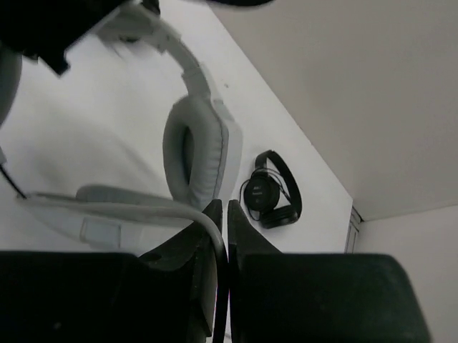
(1) Scanning this photo from top to bottom, which of the headphones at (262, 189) or the padded earcup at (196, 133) do you reach last?
[A] the headphones
[B] the padded earcup
Solution: A
(2) Using a heat-style depth colormap where near is light and far is dark, would the headphones or the padded earcup be the darker patch? Pick the padded earcup or the headphones.
[A] the padded earcup
[B] the headphones
Solution: B
(3) Of the headphones and the padded earcup, is the headphones the one that isn't nearer the camera?
[A] yes
[B] no
Solution: A
